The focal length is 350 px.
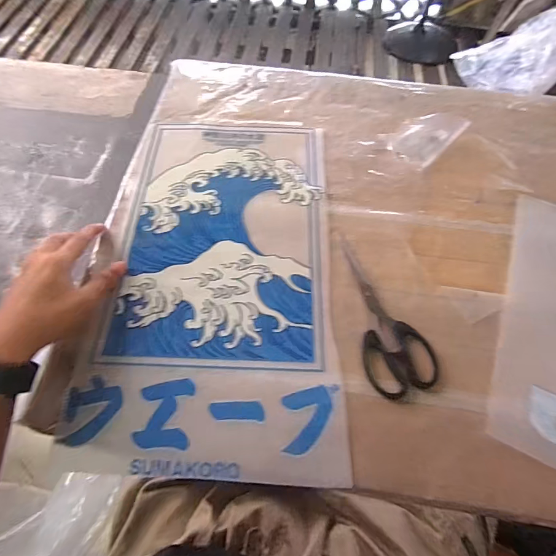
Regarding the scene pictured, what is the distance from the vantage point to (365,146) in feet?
1.556

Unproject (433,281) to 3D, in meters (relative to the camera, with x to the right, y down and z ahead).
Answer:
(0.172, 0.001, 0.396)

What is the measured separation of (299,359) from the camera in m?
0.359

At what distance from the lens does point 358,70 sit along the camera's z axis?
173.9cm

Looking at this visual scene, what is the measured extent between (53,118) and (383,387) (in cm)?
181.6

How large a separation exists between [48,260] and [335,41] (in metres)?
2.186

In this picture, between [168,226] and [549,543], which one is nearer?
[168,226]

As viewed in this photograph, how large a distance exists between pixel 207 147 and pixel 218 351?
0.277 m

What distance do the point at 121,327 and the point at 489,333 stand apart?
379 mm

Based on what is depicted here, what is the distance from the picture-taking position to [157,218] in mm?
417

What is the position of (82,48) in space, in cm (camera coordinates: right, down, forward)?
(-115.2, -135.4, 187.2)

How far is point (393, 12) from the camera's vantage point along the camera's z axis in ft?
6.430

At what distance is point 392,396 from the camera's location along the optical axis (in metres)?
0.344

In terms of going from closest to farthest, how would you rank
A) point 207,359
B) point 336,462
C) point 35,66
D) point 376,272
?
point 336,462, point 207,359, point 376,272, point 35,66

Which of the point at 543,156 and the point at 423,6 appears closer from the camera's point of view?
the point at 543,156

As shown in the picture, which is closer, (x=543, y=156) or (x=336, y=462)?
(x=336, y=462)

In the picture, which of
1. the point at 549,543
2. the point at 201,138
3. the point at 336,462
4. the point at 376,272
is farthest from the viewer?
the point at 549,543

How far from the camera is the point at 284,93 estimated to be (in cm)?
51.7

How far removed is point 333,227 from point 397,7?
2.283 m

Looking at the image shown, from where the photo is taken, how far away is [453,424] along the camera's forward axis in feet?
1.109

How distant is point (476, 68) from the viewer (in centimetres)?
111.7

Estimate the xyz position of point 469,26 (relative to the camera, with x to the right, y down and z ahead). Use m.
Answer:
(1.063, -1.405, 1.803)

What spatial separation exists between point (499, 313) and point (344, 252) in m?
0.170
